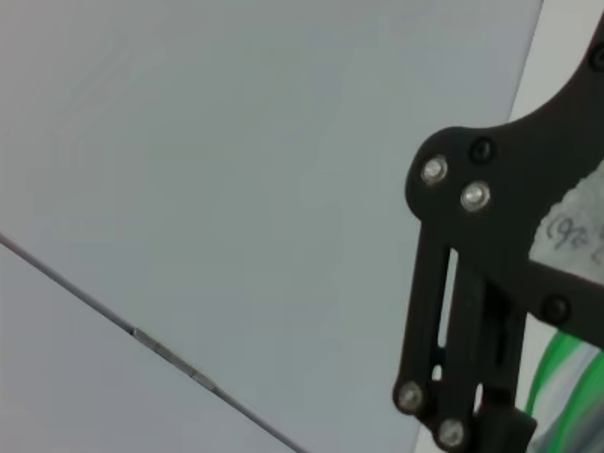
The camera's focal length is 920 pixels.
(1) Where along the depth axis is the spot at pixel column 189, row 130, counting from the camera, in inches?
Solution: About 17.0 inches.
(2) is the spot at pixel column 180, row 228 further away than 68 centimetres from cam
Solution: No.
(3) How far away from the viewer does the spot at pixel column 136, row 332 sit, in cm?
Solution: About 39.3 centimetres.
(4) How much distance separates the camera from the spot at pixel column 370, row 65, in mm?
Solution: About 519 millimetres.
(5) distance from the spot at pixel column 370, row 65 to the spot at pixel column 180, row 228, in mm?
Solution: About 166 millimetres.
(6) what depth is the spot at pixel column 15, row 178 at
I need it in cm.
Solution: About 37.2 centimetres.
